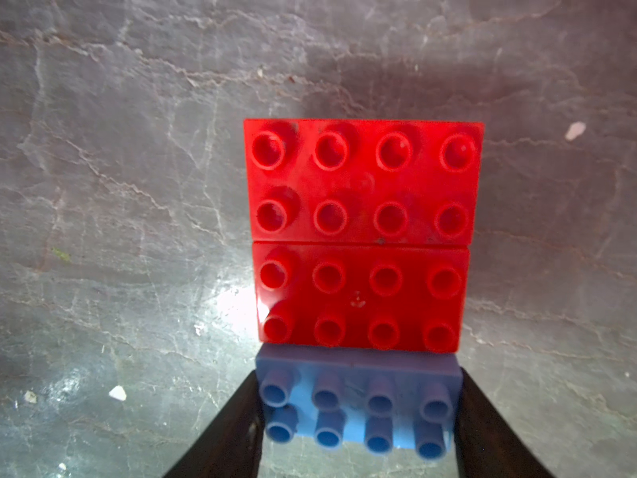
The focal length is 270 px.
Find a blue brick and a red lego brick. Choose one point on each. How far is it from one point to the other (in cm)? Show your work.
Blue brick: at (377, 399), depth ≈ 8.4 cm
Red lego brick: at (359, 181), depth ≈ 7.2 cm
Offset in the image plane ≈ 6.2 cm
Depth offset = 8.4 - 7.2 = 1.2 cm
Total distance = √(offset in the image plane² + depth offset²) = √(6.2² + 1.2²) = 6.3 cm
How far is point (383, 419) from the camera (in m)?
0.085
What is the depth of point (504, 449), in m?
0.062
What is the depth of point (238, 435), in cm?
7.3
